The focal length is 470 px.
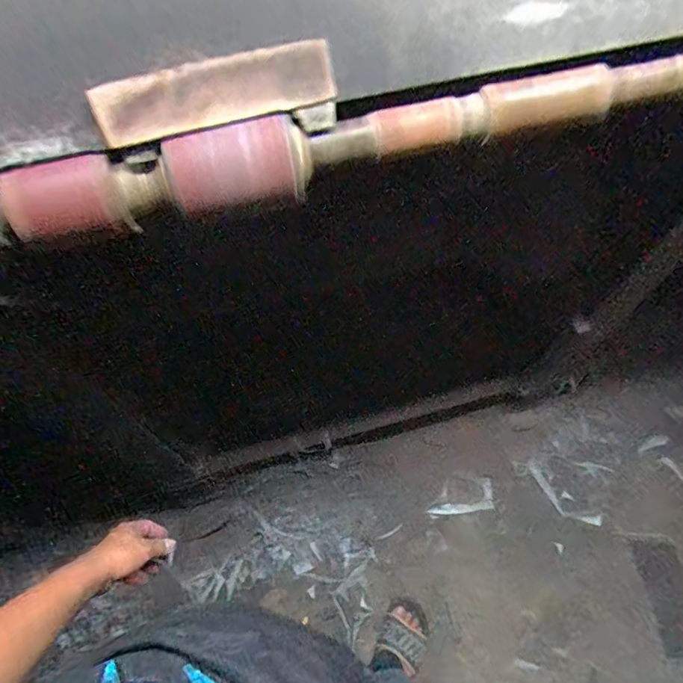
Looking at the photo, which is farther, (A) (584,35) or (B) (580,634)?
(B) (580,634)

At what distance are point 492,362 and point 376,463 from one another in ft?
1.404

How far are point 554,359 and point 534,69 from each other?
0.919 metres

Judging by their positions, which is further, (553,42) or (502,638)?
(502,638)

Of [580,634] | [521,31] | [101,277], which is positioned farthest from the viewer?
[580,634]

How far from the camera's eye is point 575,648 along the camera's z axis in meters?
1.099

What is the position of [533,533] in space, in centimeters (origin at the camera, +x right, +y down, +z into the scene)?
(50.9, 50.9, 123.6)

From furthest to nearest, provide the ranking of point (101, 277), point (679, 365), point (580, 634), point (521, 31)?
1. point (679, 365)
2. point (580, 634)
3. point (101, 277)
4. point (521, 31)

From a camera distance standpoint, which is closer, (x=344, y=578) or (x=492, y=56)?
(x=492, y=56)

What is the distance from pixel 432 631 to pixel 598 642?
15.33 inches

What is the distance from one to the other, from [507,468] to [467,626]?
41.0 centimetres

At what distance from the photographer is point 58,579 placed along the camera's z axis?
52.1 centimetres

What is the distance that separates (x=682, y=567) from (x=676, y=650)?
0.644 feet

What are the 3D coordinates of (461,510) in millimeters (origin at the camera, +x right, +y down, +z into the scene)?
(328, 463, 1280)

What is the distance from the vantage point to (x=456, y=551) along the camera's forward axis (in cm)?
123.9

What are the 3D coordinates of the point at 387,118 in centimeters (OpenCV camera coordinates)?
(3.6, -17.2, 36.1)

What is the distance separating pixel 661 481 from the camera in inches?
49.69

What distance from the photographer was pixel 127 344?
1.773 ft

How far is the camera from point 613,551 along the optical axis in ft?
3.936

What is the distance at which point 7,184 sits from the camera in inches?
12.90

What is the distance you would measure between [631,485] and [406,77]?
4.330ft

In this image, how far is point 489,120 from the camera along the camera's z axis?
1.259 feet

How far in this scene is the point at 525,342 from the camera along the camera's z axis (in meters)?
1.095
